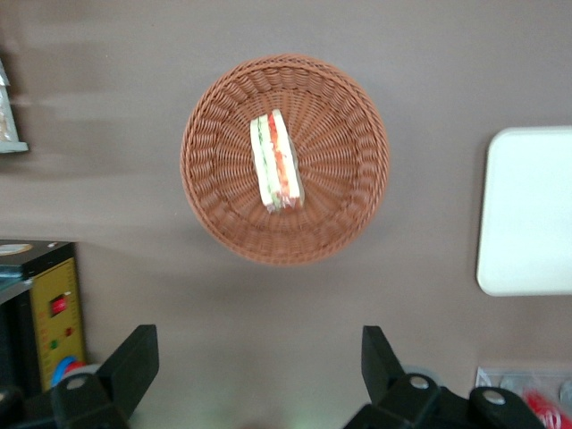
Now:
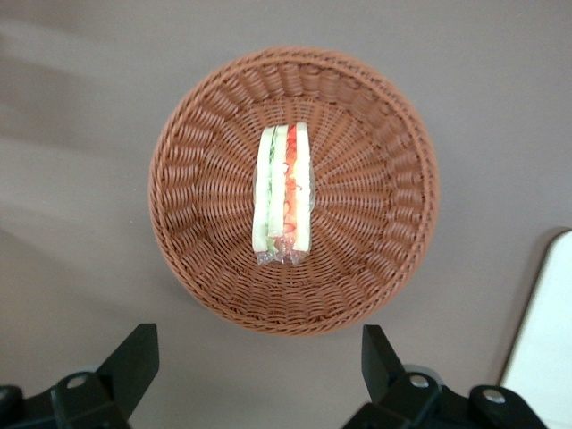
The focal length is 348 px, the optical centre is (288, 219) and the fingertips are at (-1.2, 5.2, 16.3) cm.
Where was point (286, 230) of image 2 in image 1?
[282, 186]
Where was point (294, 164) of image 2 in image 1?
[277, 141]
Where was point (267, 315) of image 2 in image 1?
[289, 252]
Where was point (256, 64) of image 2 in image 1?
[232, 78]
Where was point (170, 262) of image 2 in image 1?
[211, 233]
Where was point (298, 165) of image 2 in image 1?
[280, 141]
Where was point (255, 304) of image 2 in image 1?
[278, 247]
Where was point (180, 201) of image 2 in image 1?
[206, 189]
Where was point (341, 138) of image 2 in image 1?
[308, 113]
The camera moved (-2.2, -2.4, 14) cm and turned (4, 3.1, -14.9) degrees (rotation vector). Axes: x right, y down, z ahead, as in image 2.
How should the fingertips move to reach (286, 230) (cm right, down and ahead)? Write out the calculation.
Match in image 1: (282, 186)
Lens distortion: small
Without the rotation = (282, 186) rotated by (-4, -3.1, 14.9) degrees = (269, 207)
Shift in y = 207 − 230 = -23 px
Pixels from centre = 207 − 219 = -12 px
Depth = (focal length × move down − pixels from centre × move ahead) ÷ shift = (348 × (-2.4) − (-12) × 14) ÷ (-23) = (-835.2 − (-168)) ÷ (-23) = -667.2 ÷ (-23) = 29.0 cm
Right of the camera = (x − centre x) × depth ÷ focal length = (286 − 288) × 29.0 ÷ 348 = -0.2 cm
Down from the camera = (y − centre y) × depth ÷ focal length = (230 − 219) × 29.0 ÷ 348 = 0.9 cm
Offset = (right, down, depth) − fingertips = (-0.2, 0.9, 29.0) − (-1.2, 5.2, 16.3) = (1.0, -4.3, 12.7) cm
Between the fingers? no
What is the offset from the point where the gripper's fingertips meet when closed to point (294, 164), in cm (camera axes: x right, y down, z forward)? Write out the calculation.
Match in image 1: (277, 141)
Lens distortion: small
Without the rotation = (277, 141) rotated by (-4, -3.1, 14.9) degrees = (276, 163)
Shift in x = 276 − 294 = -18 px
Pixels from centre = 276 − 288 = -12 px
Depth = (focal length × move right − pixels from centre × move ahead) ÷ shift = (348 × (-2.2) − (-12) × 14) ÷ (-18) = (-765.6 − (-168)) ÷ (-18) = -597.6 ÷ (-18) = 33.2 cm
Right of the camera = (x − centre x) × depth ÷ focal length = (294 − 288) × 33.2 ÷ 348 = 0.6 cm
Down from the camera = (y − centre y) × depth ÷ focal length = (164 − 219) × 33.2 ÷ 348 = -5.2 cm
Offset = (right, down, depth) − fingertips = (0.6, -5.2, 33.2) − (-1.2, 5.2, 16.3) = (1.8, -10.4, 16.9) cm
Between the fingers? no
